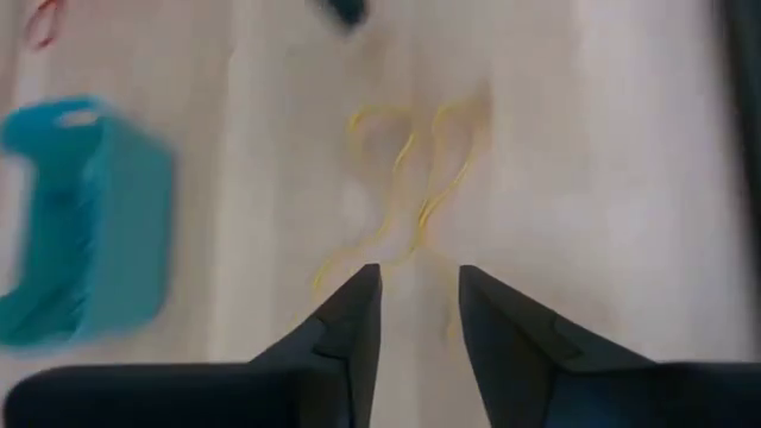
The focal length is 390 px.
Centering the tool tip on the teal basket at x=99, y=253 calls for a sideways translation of 17 cm left.
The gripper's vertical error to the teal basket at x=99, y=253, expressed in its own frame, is 4 cm down.
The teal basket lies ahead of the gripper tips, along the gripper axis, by 10 cm.
